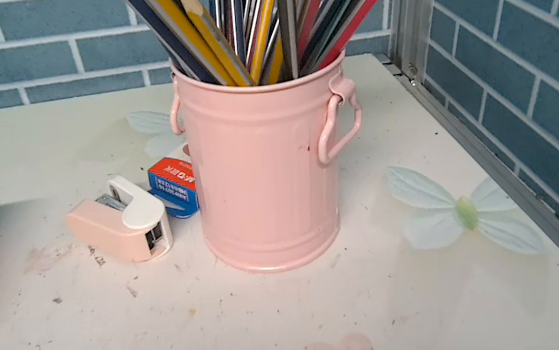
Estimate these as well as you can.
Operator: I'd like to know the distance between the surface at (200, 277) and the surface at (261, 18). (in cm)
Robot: 15.2 cm.
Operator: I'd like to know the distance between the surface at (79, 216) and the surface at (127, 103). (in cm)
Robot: 18.6 cm.
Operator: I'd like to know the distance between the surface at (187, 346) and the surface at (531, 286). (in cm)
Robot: 19.8 cm.
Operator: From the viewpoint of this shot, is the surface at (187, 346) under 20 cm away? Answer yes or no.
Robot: No.
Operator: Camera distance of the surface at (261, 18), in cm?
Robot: 28.3 cm.
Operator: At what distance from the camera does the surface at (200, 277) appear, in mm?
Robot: 287 mm.
